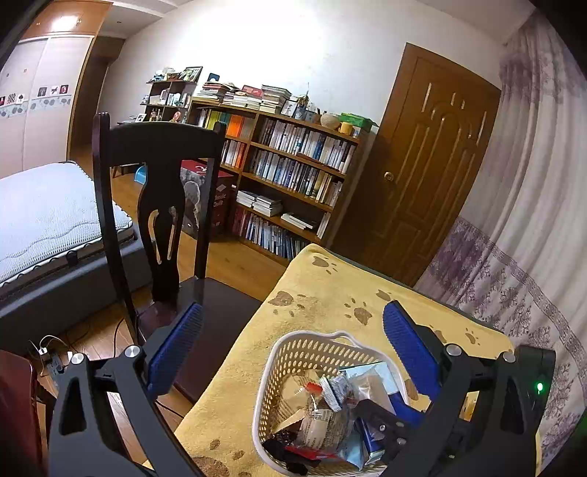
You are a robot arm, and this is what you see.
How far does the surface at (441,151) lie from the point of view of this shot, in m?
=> about 1.304 m
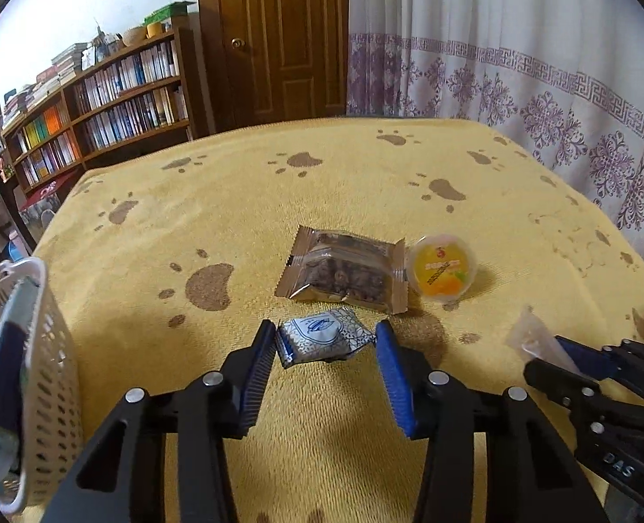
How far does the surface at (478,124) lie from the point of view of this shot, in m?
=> about 0.434 m
